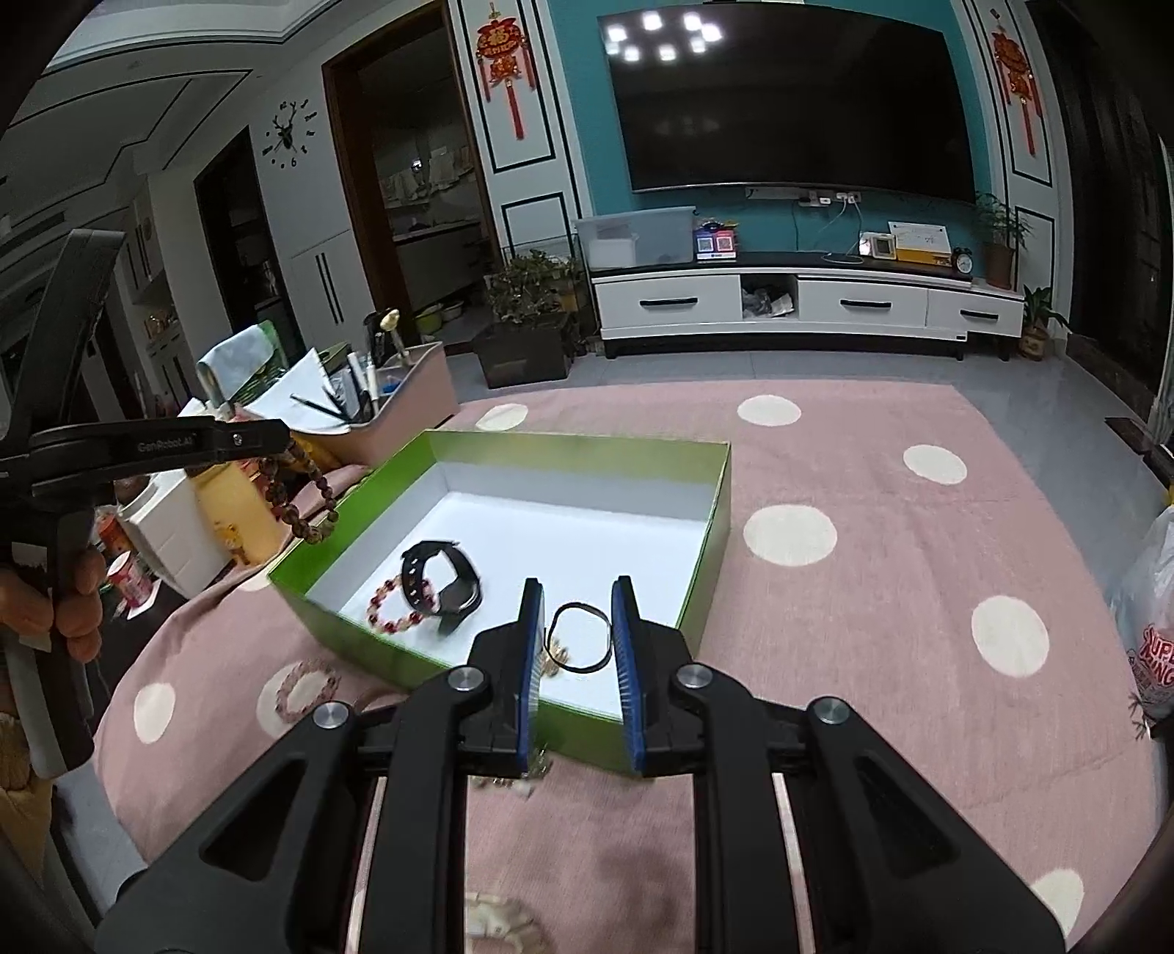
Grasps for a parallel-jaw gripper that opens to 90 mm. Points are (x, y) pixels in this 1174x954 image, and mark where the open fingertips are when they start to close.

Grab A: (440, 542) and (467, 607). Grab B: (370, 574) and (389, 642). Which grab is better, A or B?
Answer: A

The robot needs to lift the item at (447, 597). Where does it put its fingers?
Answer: [[396, 590], [481, 571]]

